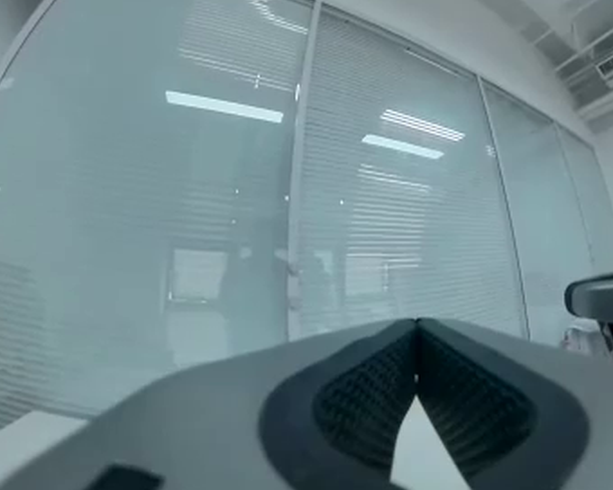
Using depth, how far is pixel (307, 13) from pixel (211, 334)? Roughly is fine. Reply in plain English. Just about 44 inches.
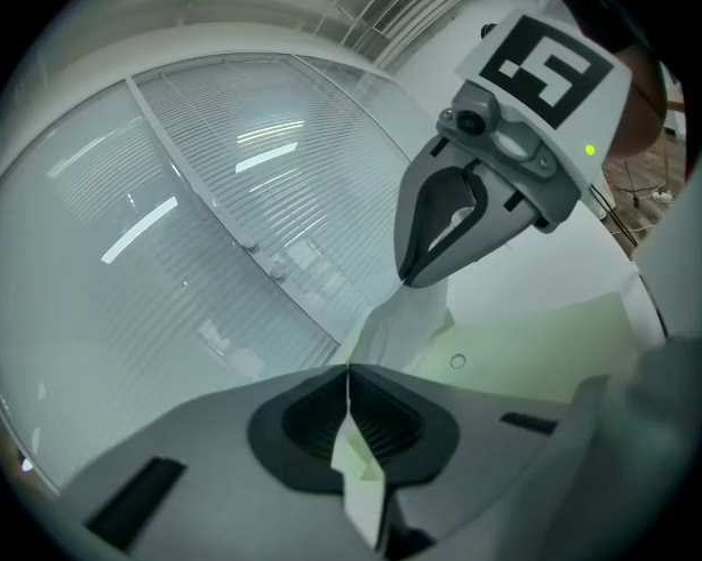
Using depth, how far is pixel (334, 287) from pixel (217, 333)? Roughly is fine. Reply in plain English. Just about 11 inches.
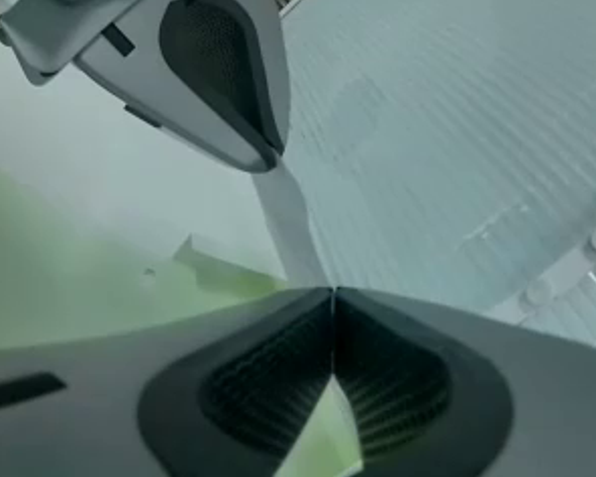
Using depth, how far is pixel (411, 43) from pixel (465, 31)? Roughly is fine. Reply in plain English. Just about 4 inches.
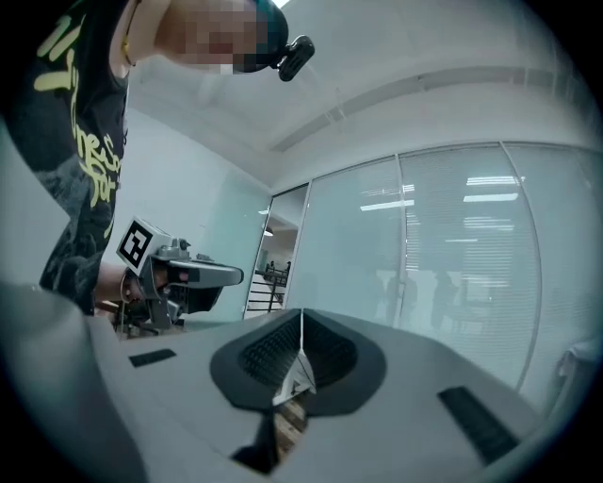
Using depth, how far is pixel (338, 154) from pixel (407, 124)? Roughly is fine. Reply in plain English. Just about 33 inches.
